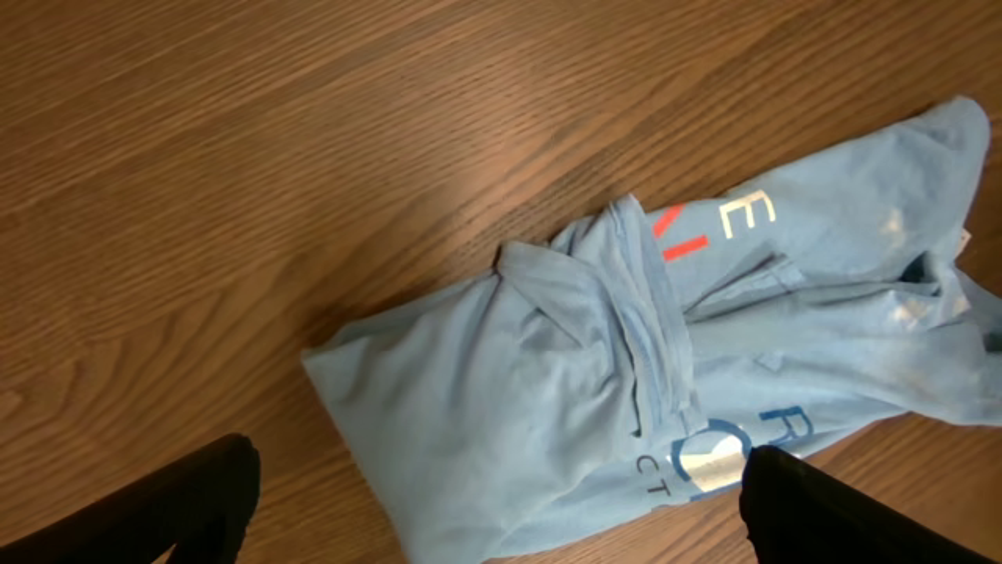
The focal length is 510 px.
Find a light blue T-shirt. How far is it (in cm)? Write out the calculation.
Location: (558, 398)
Edge pixels: (351, 447), (955, 268)
Apparent size = sqrt((955 - 351)^2 + (447 - 268)^2) = 630 px
Physical size ≈ 41.1 cm
Distance from the camera = focal length * physical size / apparent size = 510 * 41.1 / 630 = 33.3 cm
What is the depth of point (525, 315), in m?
0.314
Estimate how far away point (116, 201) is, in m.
0.293
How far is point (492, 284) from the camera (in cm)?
31.3
